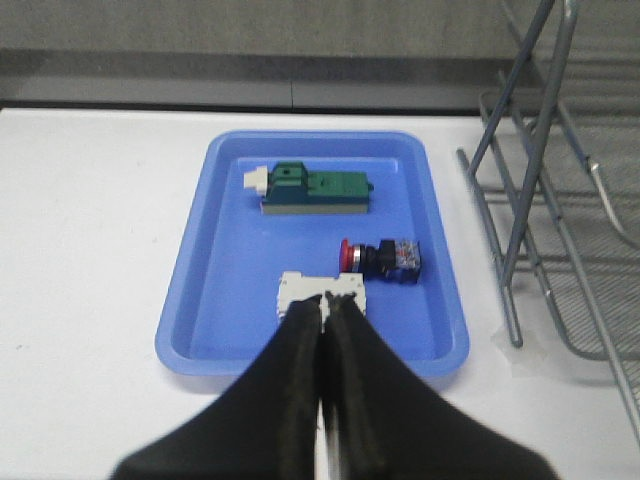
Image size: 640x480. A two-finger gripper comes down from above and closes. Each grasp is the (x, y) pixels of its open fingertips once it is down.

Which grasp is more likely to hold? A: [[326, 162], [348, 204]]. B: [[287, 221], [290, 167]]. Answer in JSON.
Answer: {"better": "B", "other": "finger_hits_object"}

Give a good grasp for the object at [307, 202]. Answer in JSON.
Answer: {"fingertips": [[322, 222], [328, 168]]}

